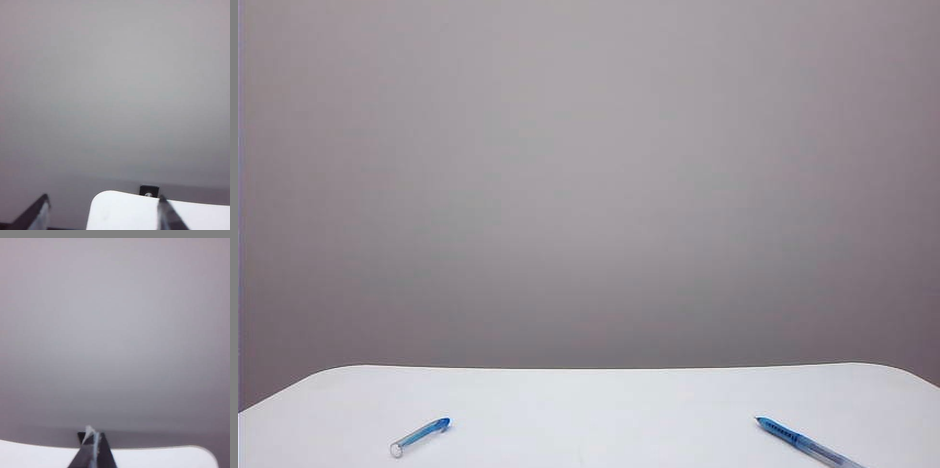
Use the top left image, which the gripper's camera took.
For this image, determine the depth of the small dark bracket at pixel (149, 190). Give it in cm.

101.1 centimeters

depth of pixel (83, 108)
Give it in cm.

85.1 centimeters

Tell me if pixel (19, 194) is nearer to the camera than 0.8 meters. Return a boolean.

false

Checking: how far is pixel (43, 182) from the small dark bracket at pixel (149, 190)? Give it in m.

0.499 meters

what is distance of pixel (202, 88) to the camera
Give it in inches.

30.7 inches

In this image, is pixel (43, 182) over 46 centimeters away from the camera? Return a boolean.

true

